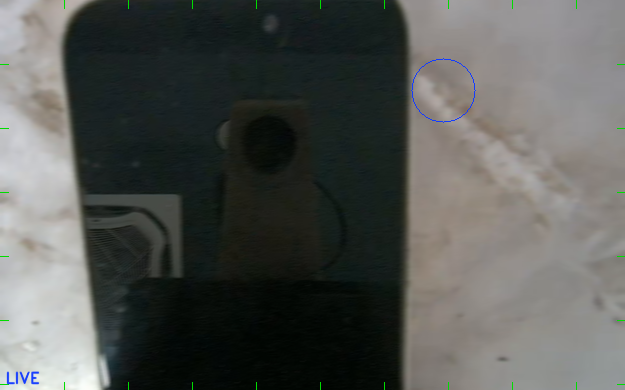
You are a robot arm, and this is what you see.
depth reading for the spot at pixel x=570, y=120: 9.4 cm
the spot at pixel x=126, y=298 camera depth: 7.9 cm
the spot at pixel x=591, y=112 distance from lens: 9.4 cm
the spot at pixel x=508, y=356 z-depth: 9.8 cm
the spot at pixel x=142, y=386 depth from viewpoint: 8.0 cm
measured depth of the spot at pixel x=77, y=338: 8.8 cm
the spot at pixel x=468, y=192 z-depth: 9.4 cm
